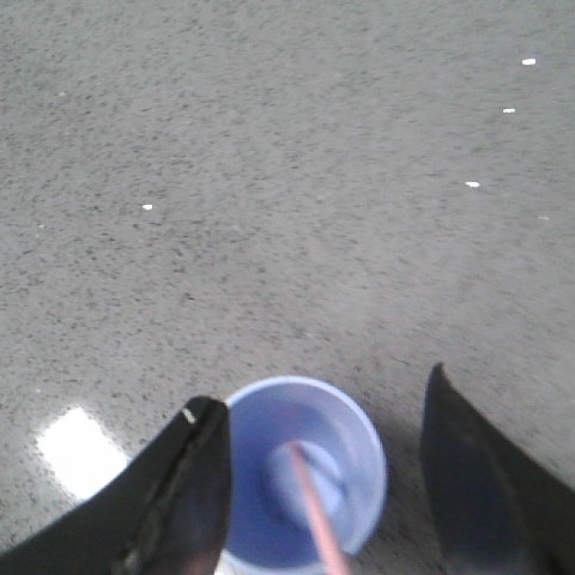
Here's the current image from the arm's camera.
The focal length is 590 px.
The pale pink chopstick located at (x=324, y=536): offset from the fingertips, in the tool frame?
Right: 0.1 cm; down: 10.4 cm; forward: 8.0 cm.
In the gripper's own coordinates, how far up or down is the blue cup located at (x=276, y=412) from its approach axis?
Down: 9.1 cm.
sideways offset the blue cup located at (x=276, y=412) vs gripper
Left: 2.1 cm.
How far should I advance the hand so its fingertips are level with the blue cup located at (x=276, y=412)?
Roughly 14.4 cm.
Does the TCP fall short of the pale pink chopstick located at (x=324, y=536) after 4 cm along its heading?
Yes.
